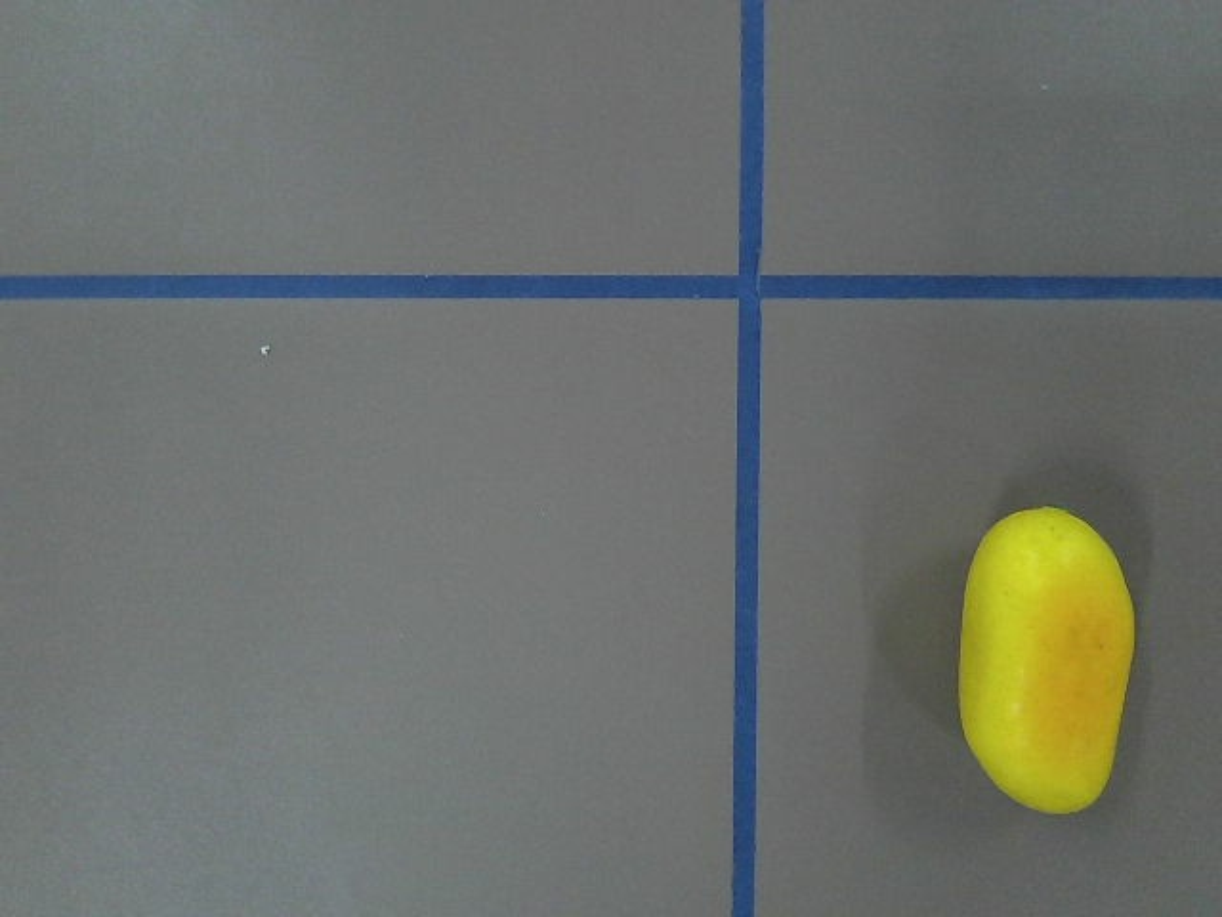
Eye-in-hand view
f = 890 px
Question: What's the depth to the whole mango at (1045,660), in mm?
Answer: 331 millimeters

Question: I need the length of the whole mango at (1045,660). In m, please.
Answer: 0.116 meters

